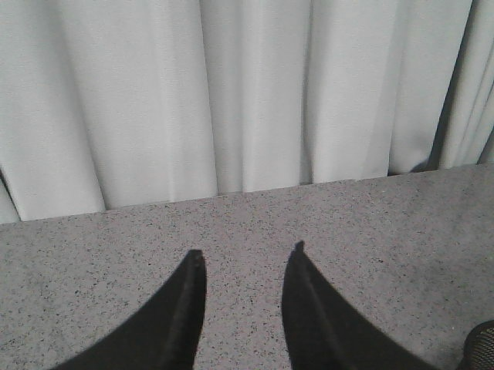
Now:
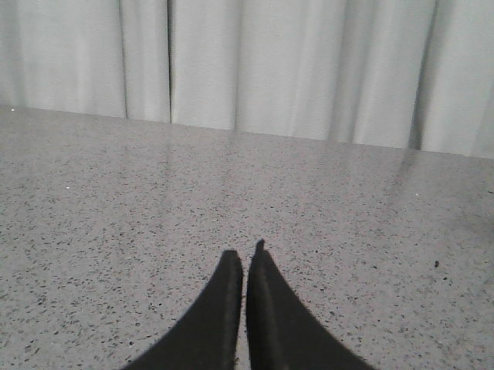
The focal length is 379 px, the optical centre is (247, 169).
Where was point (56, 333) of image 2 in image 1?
out of view
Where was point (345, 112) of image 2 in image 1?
[230, 159]
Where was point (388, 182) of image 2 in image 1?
[281, 276]
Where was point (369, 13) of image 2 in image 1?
[235, 55]
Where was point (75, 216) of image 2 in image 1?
out of view
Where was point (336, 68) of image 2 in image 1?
[208, 126]
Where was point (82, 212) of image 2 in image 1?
out of view
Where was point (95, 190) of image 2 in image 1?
out of view
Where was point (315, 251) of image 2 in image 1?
out of view
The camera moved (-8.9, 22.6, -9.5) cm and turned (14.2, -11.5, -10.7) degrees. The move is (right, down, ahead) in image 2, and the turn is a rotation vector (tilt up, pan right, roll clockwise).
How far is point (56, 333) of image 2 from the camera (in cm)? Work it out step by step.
In image 1: out of view, so can't triangulate
Depth by eye ≈ 21.2 cm
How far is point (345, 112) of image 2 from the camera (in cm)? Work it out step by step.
In image 1: (230, 159)
Lens distortion: small
Corrected for the turn = (230, 159) rotated by (-14.2, 11.5, 10.7) degrees = (300, 259)
Parallax in y = 259 - 112 = 147 px
Pixels from centre = 259 - 169 = 90 px
Depth = (focal length × move down - pixels from centre × move ahead) / parallax = (379 × 22.6 - 90 × (-9.5)) / 147 = (8565.4 - (-855)) / 147 = 9420.4 / 147 = 64.1 cm
